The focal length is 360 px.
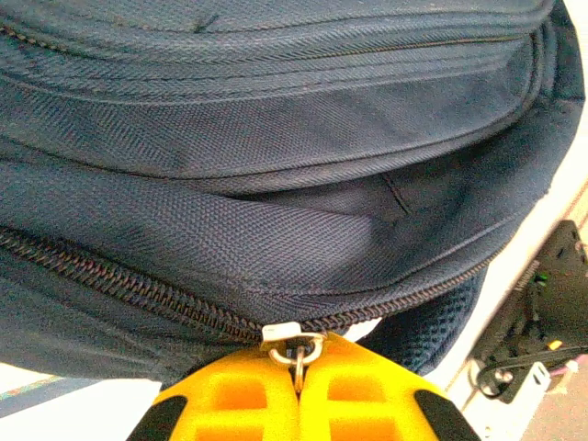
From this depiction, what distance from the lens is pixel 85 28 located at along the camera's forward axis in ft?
0.252

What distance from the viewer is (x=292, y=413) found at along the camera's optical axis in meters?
0.058

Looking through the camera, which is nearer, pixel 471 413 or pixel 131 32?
pixel 131 32

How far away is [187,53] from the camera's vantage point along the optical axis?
82mm

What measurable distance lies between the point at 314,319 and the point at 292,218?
2.4 cm

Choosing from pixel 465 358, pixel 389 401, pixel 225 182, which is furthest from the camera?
pixel 465 358

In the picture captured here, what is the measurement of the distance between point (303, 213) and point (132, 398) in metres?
0.145

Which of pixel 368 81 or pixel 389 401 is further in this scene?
pixel 368 81

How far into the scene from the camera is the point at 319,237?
0.284 ft

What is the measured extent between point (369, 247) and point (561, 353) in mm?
371

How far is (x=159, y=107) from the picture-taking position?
0.270 feet

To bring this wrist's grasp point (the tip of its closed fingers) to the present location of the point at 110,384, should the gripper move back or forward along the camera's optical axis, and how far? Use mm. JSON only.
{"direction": "forward", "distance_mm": 73}

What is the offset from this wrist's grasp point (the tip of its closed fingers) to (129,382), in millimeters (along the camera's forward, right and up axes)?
(77, -80, -43)

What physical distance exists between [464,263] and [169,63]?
0.089 meters

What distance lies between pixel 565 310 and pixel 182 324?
14.04 inches

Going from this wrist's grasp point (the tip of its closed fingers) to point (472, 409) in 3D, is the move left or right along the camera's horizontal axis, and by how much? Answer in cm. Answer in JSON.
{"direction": "right", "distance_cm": 15.1}

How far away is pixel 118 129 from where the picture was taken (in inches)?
3.18

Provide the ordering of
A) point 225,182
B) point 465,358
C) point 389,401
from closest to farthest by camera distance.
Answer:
1. point 389,401
2. point 225,182
3. point 465,358

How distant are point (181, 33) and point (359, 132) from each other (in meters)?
0.053

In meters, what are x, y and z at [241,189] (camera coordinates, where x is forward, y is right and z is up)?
(0.089, -0.013, 0.007)

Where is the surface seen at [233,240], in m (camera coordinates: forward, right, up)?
(0.080, -0.013, -0.004)

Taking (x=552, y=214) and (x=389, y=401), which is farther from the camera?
(x=552, y=214)

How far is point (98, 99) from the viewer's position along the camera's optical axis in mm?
79

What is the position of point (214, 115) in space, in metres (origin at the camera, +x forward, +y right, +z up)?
(0.087, -0.019, 0.025)

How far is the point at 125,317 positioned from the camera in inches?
3.13

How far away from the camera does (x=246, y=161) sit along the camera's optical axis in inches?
3.51

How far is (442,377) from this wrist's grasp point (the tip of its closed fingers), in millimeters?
243
